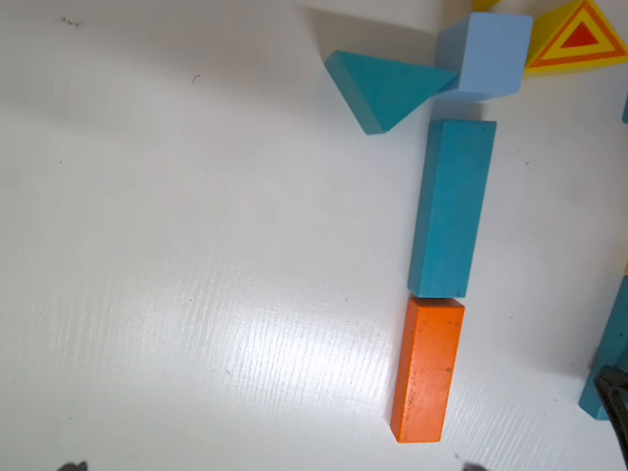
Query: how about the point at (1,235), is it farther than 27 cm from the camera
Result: No
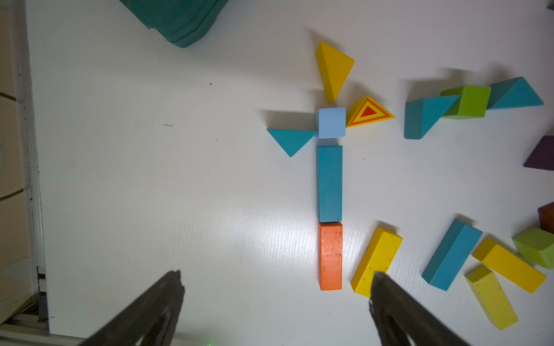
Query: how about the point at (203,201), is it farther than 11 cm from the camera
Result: Yes
